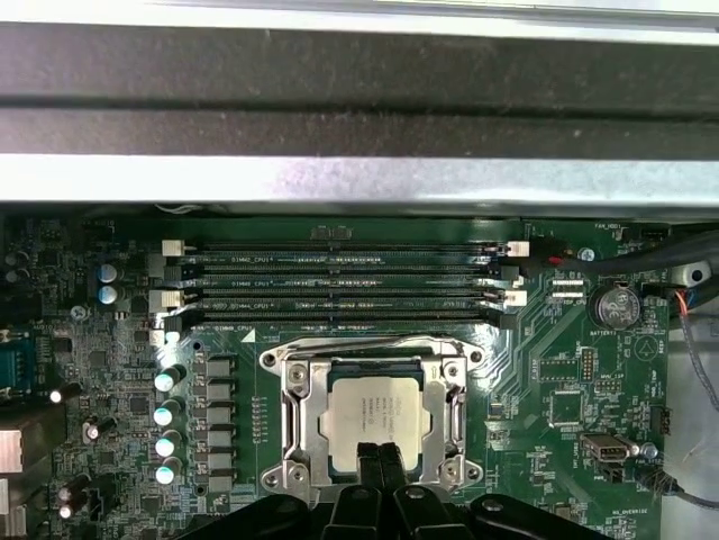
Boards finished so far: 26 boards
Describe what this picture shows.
A black gripper is positioned over a green circuit board with a square metal-topped chip, long memory slots and many small components, below a wide metal bar.

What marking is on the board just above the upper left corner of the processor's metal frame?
A small white triangle

what depth is the green motherboard at (x=539, y=394) at
Use centimeters.
20.9 centimetres

Work out how far the point at (x=298, y=411) is from the green motherboard at (x=539, y=394). Use centimeters.
11.3 centimetres

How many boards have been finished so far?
So far, 26 boards have been finished.

For this image, determine the depth of the round coin battery at (x=615, y=305). Use centimeters.
20.4 centimetres

what is distance of the point at (x=298, y=411) to the camera
Use centimeters.
19.7 centimetres

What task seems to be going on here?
Working on a computer's processor

